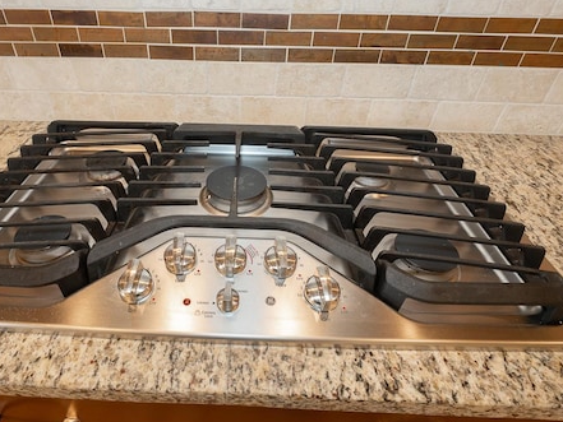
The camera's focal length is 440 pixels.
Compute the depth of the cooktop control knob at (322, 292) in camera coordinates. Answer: The cooktop control knob at (322, 292) sits about 19.9 inches away.
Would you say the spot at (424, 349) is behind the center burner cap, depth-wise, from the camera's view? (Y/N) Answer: N.
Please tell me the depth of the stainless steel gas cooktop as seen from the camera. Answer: Estimated at 22.3 inches.
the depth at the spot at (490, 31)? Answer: Close to 29.1 inches.
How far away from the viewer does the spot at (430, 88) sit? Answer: Estimated at 31.4 inches.
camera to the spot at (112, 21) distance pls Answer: Its depth is about 29.8 inches.
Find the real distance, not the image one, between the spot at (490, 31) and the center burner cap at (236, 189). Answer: ~20.0 inches
